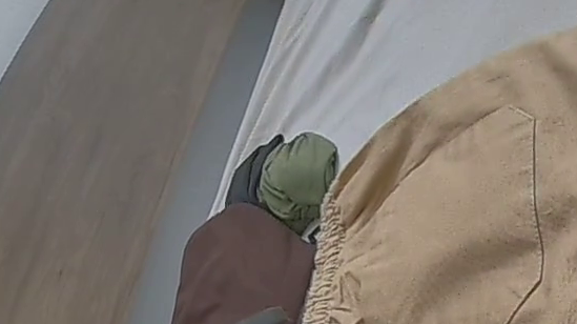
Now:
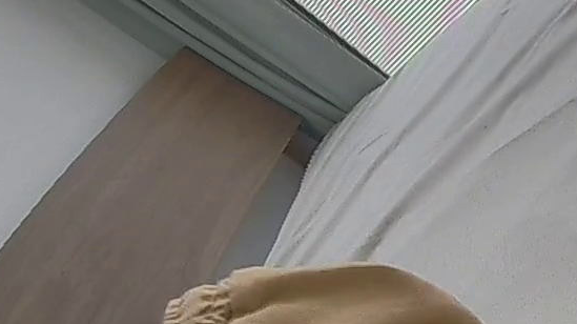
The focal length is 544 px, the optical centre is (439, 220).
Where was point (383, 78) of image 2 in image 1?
out of view
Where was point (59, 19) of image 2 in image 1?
out of view
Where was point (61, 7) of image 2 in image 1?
out of view
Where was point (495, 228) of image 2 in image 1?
out of view
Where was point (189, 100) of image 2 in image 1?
out of view
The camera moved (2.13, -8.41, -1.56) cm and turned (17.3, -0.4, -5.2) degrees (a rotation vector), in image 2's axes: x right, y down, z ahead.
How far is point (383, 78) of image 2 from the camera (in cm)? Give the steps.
Match in image 1: out of view, so can't triangulate
Estimated depth ≈ 140.5 cm
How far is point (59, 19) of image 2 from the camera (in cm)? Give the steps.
Match in image 1: out of view, so can't triangulate
Estimated depth ≈ 122.5 cm
